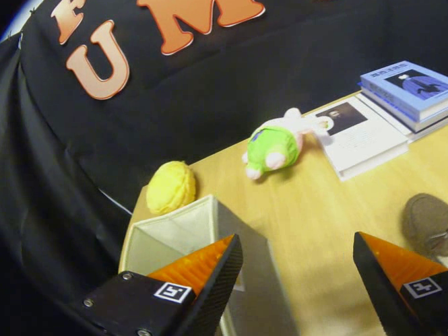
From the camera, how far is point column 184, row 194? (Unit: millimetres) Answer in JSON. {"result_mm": 603}
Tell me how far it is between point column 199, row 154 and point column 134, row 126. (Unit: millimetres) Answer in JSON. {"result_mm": 301}
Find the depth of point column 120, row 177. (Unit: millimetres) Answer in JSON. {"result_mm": 1053}
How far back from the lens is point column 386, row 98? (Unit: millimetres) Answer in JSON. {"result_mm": 369}
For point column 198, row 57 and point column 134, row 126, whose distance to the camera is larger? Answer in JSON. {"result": "point column 134, row 126"}
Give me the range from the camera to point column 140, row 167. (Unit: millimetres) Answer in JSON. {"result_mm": 984}
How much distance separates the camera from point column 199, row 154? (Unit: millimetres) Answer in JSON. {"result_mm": 897}
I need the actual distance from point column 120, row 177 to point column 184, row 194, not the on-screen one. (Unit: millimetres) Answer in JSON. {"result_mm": 624}
